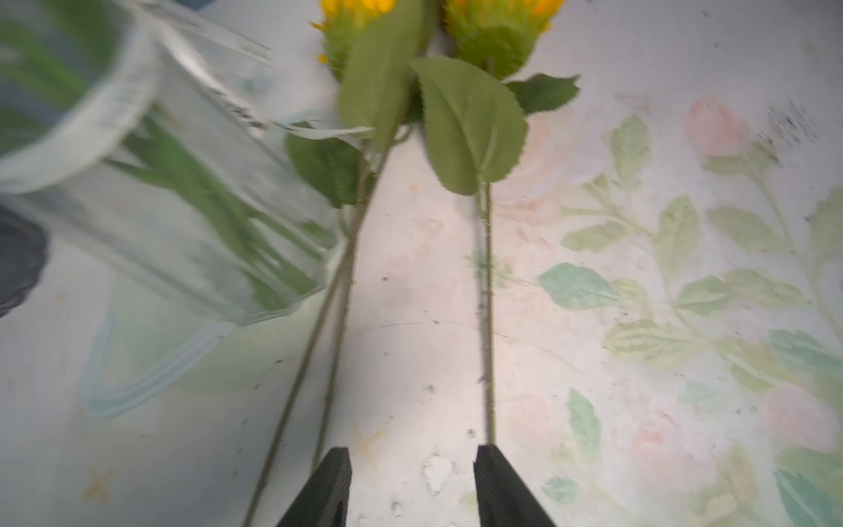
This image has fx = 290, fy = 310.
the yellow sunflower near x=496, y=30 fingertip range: 21.8 centimetres
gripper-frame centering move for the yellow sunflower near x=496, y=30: 5.1 centimetres to the right, then 13.5 centimetres up
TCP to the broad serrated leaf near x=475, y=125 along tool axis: 14.5 centimetres
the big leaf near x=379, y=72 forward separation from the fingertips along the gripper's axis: 14.5 centimetres
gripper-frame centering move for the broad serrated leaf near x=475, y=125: 4.0 centimetres to the right, then 8.6 centimetres up
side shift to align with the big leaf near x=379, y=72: 2.0 centimetres to the left
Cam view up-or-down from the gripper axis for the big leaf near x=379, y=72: up
